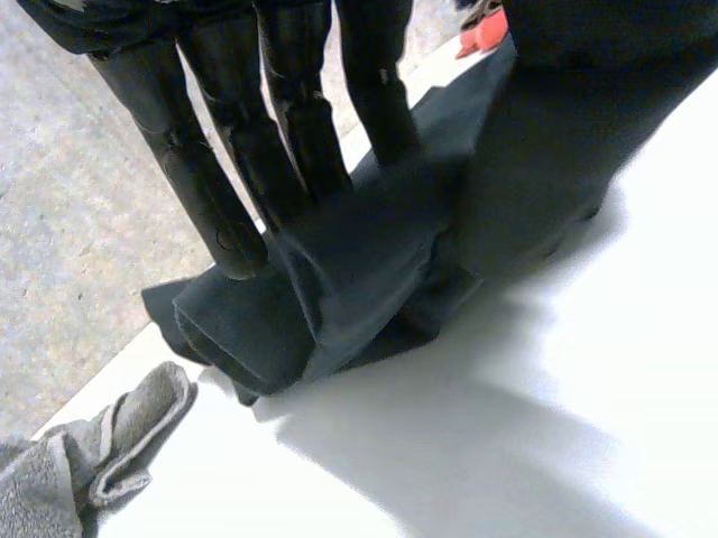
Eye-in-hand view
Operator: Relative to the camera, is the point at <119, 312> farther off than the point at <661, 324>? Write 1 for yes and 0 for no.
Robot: 1
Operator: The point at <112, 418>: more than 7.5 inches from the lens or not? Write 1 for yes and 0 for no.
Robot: 1
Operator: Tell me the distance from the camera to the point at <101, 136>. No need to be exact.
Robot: About 25 inches.
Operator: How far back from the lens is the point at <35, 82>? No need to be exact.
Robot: I'd estimate 24 inches.
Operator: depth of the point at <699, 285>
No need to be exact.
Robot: Estimated at 7 inches.
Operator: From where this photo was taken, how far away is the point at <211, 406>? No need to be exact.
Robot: I'd say 13 inches.
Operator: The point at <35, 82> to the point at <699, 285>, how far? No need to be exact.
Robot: Somewhere around 30 inches.
